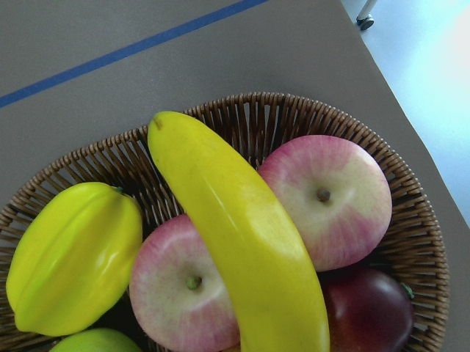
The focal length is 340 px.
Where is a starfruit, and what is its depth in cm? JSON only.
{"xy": [73, 257], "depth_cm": 19.7}
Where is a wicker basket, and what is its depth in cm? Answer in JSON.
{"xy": [294, 118], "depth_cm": 24.7}
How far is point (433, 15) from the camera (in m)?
1.246
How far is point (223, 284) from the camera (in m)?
0.180
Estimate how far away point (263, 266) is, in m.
0.149
